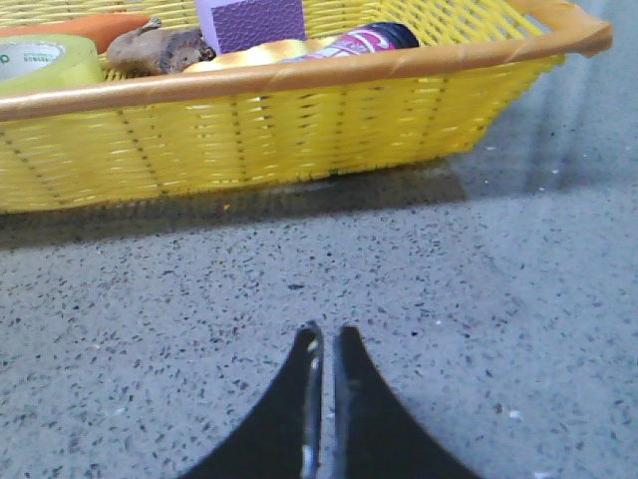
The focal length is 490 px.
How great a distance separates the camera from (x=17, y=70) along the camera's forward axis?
29.2 centimetres

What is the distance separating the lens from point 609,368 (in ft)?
0.517

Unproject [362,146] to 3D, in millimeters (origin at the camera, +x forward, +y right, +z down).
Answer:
(219, 18, -37)

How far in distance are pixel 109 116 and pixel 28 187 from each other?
6.4 centimetres

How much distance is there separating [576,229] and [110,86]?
0.640ft

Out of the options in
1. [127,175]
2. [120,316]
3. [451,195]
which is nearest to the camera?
[120,316]

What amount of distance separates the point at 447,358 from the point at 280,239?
0.296 ft

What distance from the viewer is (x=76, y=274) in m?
0.208

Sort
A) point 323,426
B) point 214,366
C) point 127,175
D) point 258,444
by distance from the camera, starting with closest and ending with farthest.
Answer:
1. point 258,444
2. point 323,426
3. point 214,366
4. point 127,175

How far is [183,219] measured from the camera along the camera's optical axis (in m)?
0.235

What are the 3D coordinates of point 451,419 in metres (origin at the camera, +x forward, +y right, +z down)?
(0.147, 0.038, 0.057)

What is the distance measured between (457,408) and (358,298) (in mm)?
54

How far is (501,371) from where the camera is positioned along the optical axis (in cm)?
15.9

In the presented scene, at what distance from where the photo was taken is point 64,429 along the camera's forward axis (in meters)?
0.151

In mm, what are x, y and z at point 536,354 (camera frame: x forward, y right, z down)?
(163, 71, 42)

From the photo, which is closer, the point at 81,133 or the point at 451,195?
the point at 81,133

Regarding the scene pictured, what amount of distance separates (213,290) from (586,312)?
139 millimetres

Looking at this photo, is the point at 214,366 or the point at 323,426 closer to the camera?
the point at 323,426

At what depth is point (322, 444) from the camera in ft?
0.307

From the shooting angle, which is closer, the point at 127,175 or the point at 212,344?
the point at 212,344

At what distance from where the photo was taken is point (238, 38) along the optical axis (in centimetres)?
31.5

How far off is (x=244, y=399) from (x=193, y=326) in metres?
0.038

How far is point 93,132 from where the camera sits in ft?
0.619
